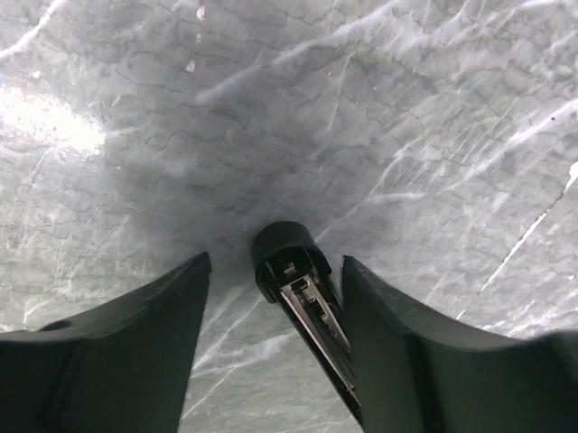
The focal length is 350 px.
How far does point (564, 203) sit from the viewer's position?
19.6cm

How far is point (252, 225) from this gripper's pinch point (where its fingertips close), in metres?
0.02

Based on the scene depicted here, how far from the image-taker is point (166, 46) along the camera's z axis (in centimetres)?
11.0

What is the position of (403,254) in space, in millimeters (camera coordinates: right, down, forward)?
(60, 19, 182)

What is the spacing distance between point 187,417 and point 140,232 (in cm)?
12.6

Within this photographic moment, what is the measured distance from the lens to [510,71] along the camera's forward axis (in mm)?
146

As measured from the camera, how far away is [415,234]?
17.7cm

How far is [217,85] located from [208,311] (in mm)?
102

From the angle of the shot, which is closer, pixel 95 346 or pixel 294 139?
pixel 95 346

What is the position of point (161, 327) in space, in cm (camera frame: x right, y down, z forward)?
(-3.3, 2.8, 9.2)

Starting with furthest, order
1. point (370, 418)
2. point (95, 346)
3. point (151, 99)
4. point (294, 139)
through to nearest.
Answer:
point (294, 139) → point (151, 99) → point (370, 418) → point (95, 346)

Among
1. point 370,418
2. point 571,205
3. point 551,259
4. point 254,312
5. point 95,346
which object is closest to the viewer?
point 95,346

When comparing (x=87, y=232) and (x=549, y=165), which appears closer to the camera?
(x=87, y=232)

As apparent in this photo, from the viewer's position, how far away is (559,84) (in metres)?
0.16

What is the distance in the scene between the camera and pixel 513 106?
0.15 m

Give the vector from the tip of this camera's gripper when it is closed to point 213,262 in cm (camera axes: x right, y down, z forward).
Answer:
(-2.6, 0.2, 0.5)

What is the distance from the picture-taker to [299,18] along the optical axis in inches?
4.57

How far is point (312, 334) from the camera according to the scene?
0.14 metres

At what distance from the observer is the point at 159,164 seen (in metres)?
0.13

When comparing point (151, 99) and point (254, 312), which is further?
point (254, 312)

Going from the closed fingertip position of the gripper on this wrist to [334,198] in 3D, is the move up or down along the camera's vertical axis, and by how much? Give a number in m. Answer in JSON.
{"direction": "up", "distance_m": 0.027}

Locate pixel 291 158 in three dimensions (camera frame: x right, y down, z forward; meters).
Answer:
(0.001, -0.024, 0.140)

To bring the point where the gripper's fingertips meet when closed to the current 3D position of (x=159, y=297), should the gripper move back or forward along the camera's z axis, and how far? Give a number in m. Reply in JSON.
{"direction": "back", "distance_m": 0.055}

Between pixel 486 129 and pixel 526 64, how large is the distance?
29 mm

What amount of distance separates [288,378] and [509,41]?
0.20 m

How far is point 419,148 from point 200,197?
0.311 ft

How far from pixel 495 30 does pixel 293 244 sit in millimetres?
114
